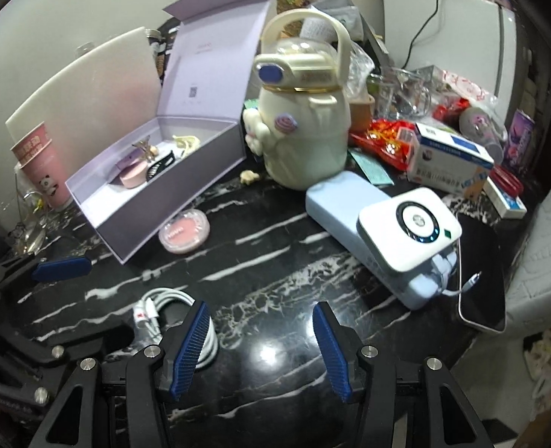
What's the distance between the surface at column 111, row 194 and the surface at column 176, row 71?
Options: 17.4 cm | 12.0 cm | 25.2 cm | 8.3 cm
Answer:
25.2 cm
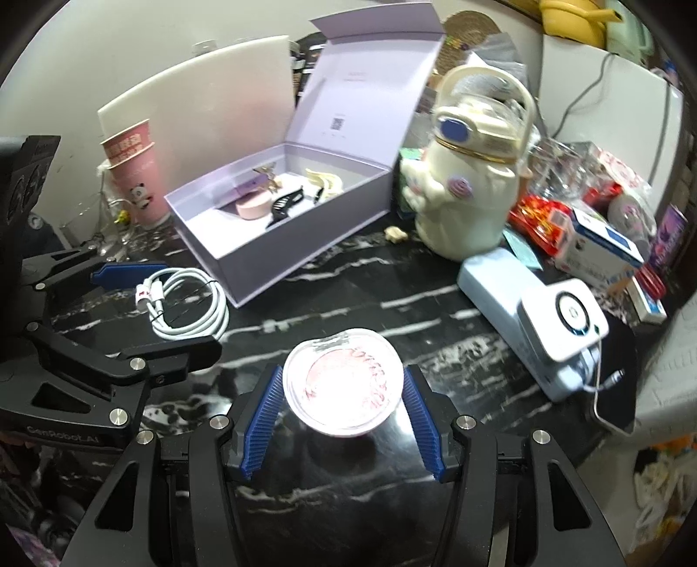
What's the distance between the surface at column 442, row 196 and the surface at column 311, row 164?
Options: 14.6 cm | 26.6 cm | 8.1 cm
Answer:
26.6 cm
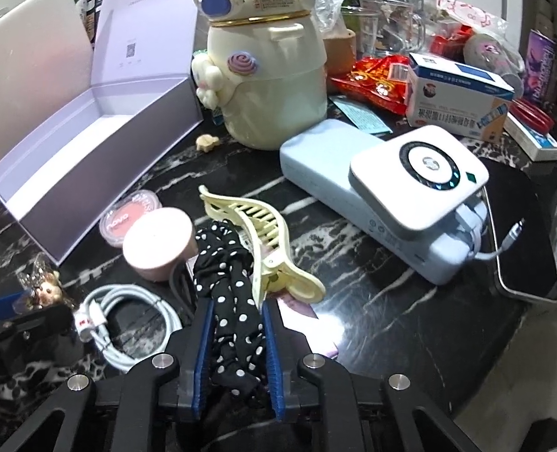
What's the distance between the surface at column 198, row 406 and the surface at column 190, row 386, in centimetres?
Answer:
0.6 cm
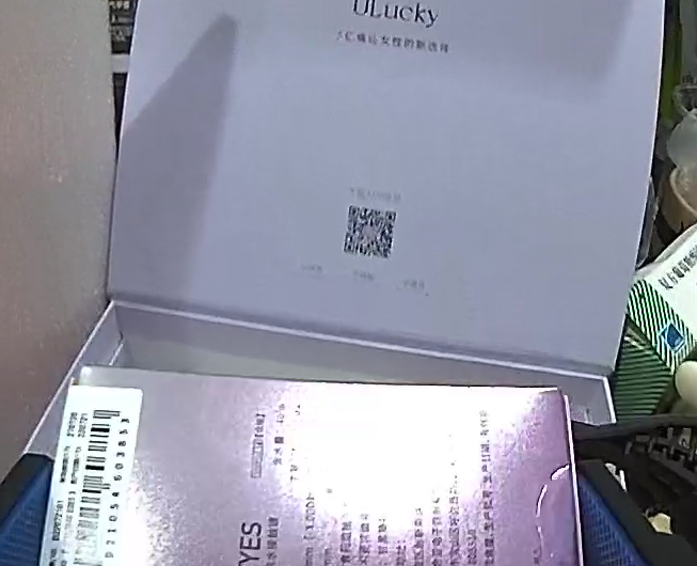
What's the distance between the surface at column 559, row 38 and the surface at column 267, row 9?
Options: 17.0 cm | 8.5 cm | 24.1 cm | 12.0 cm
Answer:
12.0 cm
